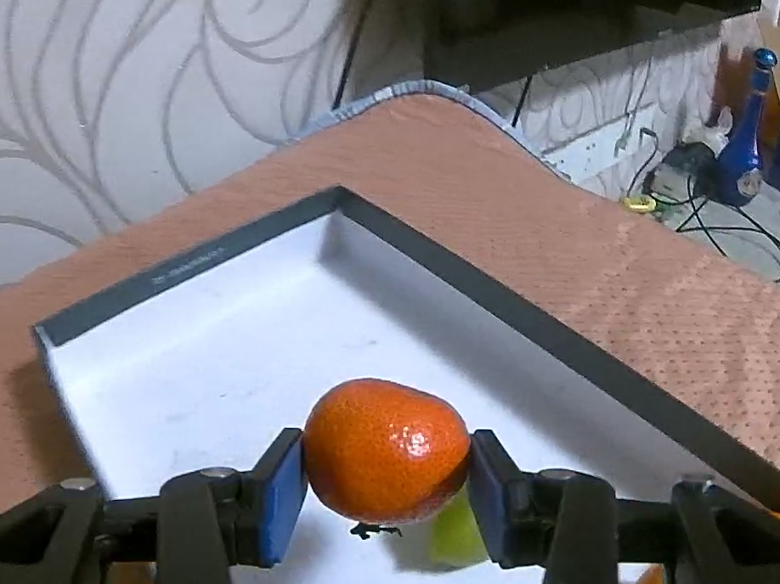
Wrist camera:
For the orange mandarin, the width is 0.037 m.
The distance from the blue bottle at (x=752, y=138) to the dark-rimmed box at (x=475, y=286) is 1.040 m.
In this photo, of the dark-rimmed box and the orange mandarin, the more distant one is the dark-rimmed box.
